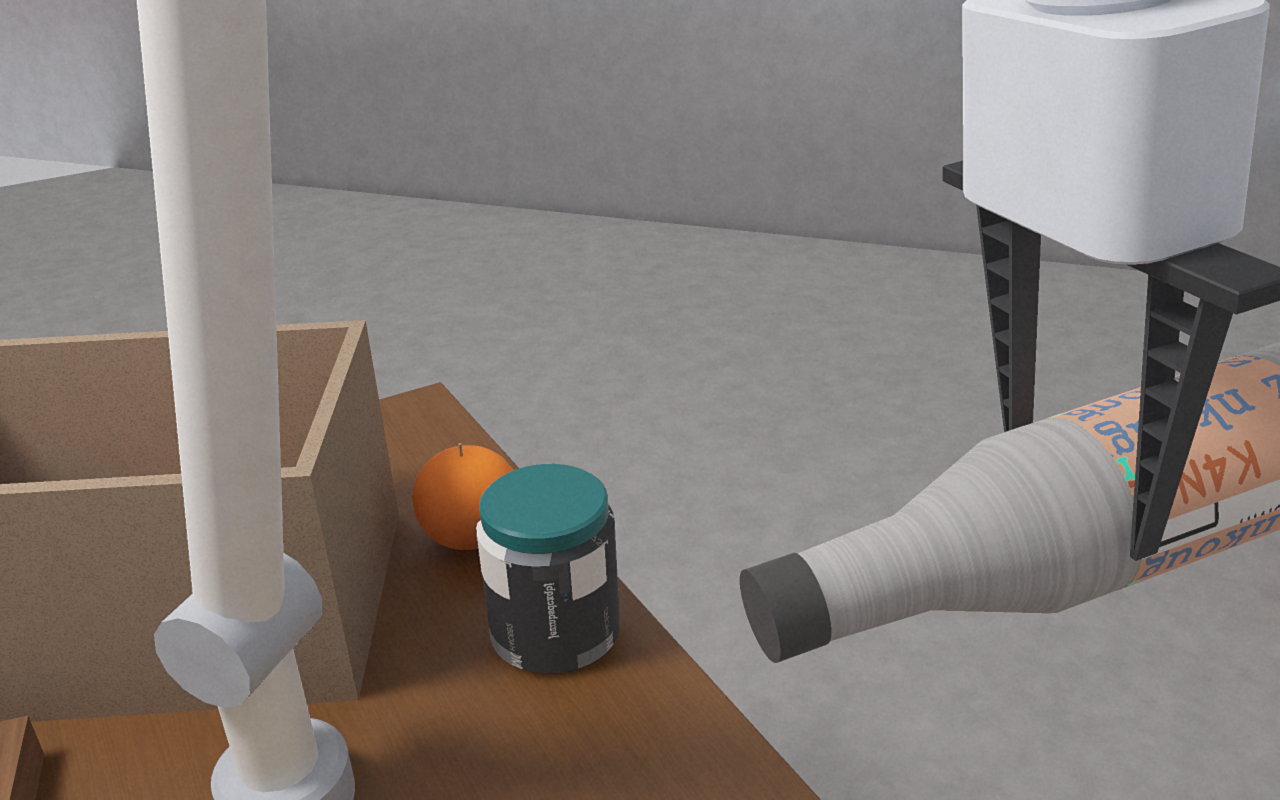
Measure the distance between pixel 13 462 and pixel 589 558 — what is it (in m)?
0.457

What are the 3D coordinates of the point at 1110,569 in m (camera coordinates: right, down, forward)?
(0.145, 0.052, 0.341)

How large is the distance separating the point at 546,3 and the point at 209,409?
3464 mm

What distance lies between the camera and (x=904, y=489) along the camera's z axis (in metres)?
2.440

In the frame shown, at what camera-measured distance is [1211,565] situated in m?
2.182

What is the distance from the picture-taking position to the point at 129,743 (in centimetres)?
67.4

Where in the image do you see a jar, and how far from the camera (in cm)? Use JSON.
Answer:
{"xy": [549, 567], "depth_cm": 66.5}

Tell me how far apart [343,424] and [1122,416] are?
1.600 feet

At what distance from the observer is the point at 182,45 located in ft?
1.248

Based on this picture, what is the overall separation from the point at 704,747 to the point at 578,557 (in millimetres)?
135

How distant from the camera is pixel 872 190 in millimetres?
3589

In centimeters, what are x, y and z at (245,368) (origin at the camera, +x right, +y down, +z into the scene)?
(-16.4, -1.3, 46.0)

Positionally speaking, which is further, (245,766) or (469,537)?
(469,537)

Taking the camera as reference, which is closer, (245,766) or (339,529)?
(245,766)

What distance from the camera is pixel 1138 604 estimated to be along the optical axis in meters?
2.089

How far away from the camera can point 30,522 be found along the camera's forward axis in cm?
61.9

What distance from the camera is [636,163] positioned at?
383.1cm

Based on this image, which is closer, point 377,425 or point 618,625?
point 618,625
